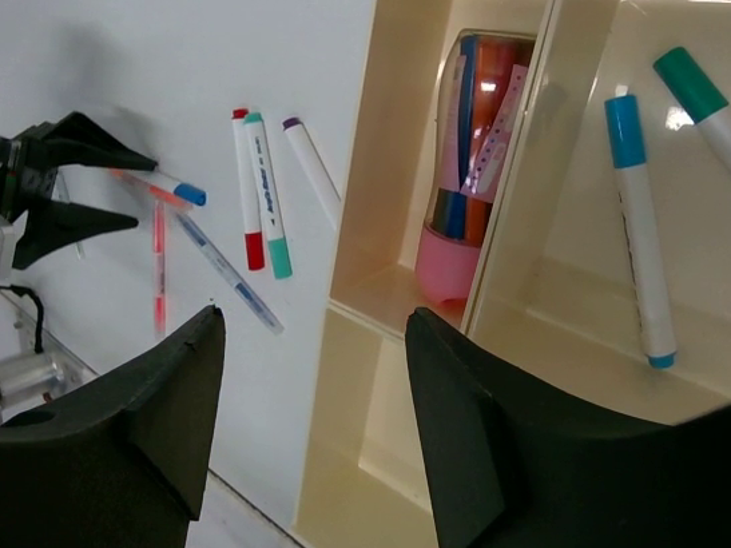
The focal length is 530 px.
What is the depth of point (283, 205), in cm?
38.2
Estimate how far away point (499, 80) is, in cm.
21.8
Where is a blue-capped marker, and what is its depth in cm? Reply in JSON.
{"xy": [623, 108], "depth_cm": 22.2}
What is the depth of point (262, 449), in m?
0.469
